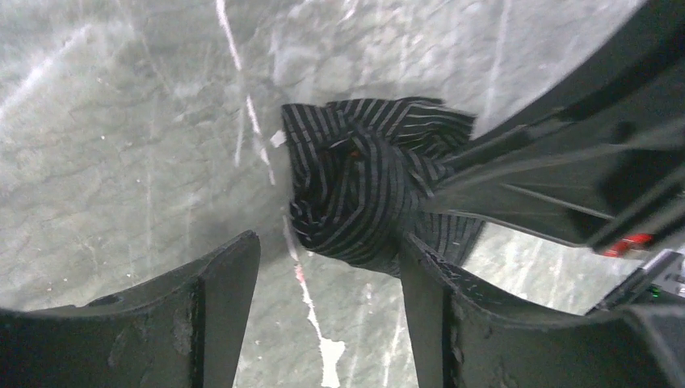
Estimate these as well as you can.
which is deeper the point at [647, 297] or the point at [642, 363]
the point at [647, 297]
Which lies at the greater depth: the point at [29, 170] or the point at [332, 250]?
the point at [332, 250]
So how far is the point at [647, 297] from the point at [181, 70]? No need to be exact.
about 50 cm
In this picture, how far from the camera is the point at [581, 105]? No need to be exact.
about 14 cm
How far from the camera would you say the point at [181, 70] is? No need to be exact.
about 14 cm
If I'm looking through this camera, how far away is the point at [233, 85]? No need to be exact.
about 15 cm
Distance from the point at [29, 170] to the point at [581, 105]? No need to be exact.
about 21 cm
